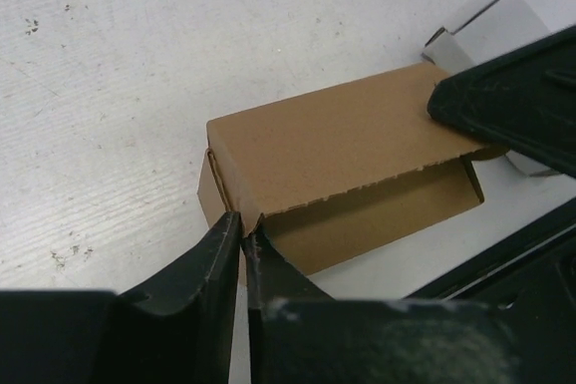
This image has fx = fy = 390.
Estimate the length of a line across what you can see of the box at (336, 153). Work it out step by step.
True size ≈ 7.1 cm
Opposite edges: (319, 90), (364, 252)
Apparent size = √((364 - 319)² + (252 - 90)²) = 168 px
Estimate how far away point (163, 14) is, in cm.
27.2
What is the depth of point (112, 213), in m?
0.240
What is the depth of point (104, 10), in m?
0.265
